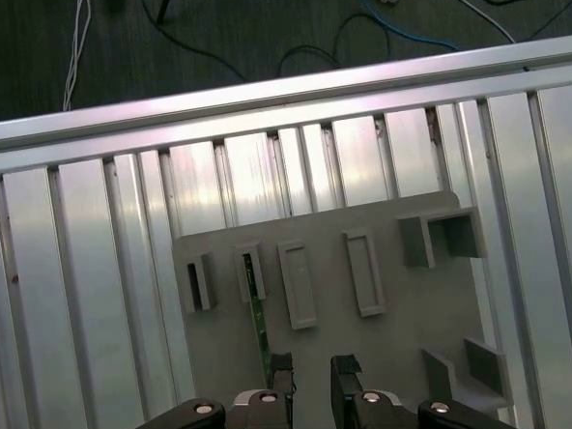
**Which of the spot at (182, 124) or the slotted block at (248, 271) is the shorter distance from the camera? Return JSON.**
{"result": "slotted block at (248, 271)"}

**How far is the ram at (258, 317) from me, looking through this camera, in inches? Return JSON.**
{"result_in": 9.8}

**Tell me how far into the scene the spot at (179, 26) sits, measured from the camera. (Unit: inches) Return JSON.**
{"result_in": 44.4}

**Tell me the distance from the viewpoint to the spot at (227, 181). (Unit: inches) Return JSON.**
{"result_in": 11.1}

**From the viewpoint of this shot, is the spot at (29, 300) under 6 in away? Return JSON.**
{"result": false}

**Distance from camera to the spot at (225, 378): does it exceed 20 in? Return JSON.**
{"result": false}

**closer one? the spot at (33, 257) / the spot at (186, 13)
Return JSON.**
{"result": "spot at (33, 257)"}

